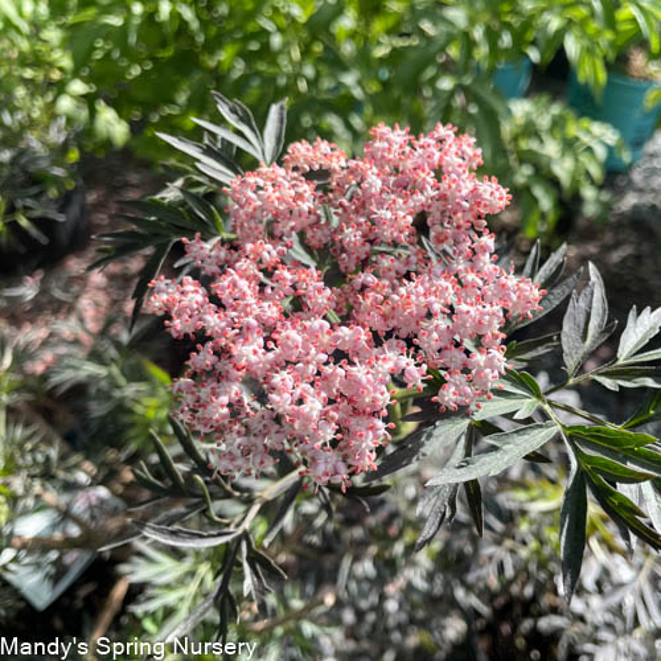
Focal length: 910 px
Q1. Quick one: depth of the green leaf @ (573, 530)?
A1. About 28.1 centimeters

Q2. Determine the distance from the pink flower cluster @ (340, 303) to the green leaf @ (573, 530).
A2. About 10.8 centimeters

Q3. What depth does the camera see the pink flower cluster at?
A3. About 31.9 centimeters

